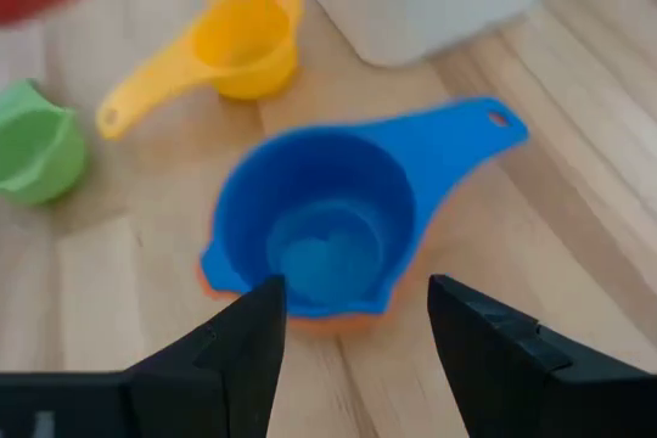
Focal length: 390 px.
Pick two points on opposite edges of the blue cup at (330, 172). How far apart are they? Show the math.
Actual size ≈ 7.6 cm
Edges: (282, 134), (419, 245)
Size in pixels = √((419 - 282)² + (245 - 134)²) = 176 px
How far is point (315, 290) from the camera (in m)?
0.194
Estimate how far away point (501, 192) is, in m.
0.210
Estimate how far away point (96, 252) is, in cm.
22.6
